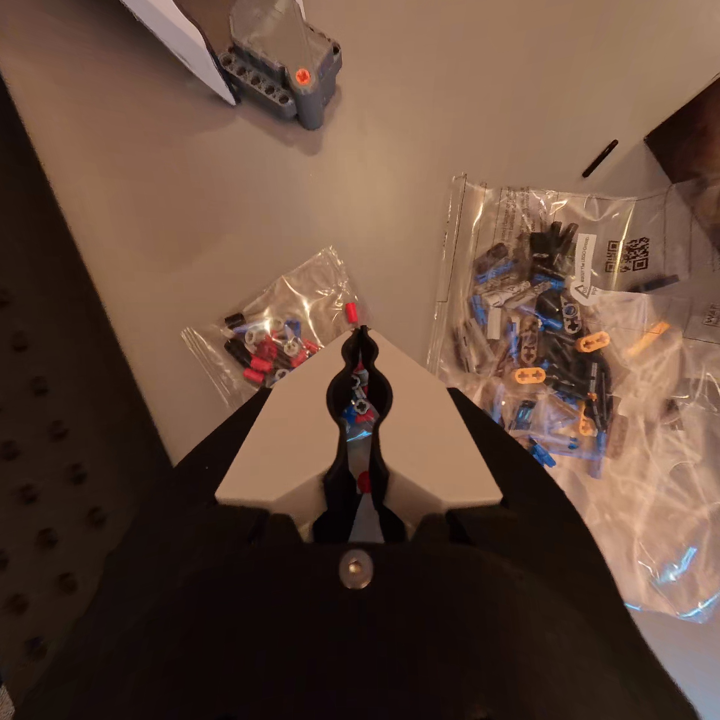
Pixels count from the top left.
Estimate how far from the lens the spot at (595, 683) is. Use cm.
3.9
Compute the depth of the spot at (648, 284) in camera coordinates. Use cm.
15.7
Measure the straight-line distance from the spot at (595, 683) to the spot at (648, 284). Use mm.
186
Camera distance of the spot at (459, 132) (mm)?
162
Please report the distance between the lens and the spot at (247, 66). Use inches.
5.7
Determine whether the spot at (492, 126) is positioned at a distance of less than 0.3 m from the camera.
Yep
